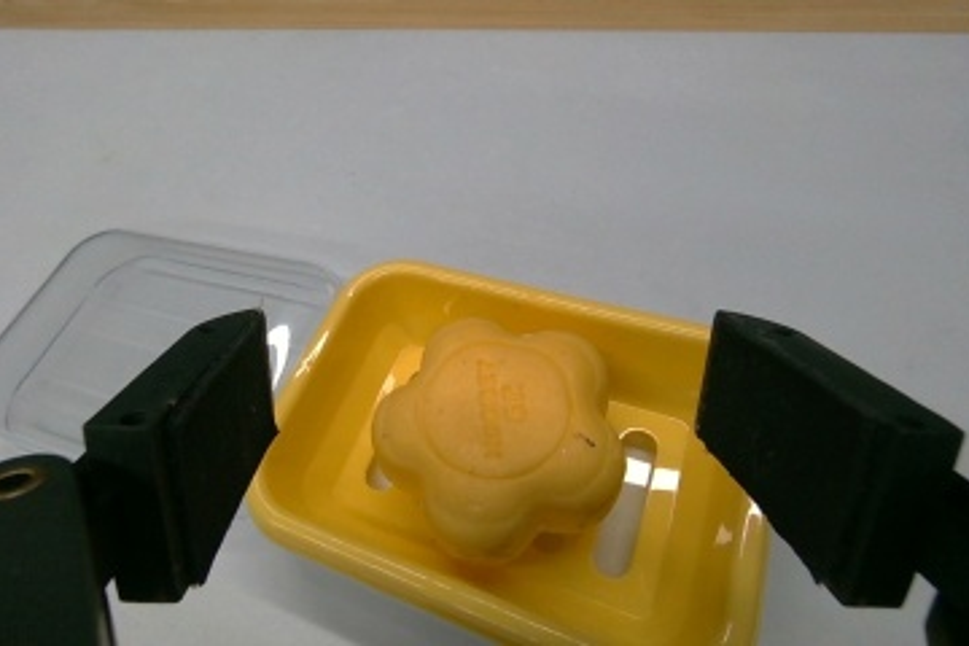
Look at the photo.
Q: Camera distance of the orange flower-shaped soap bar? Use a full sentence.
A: The camera is separated from the orange flower-shaped soap bar by 13.9 cm.
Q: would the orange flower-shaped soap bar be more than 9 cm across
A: no
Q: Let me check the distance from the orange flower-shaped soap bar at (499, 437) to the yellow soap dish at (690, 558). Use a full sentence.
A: The segment joining the orange flower-shaped soap bar and the yellow soap dish has a length of 6.2 cm.
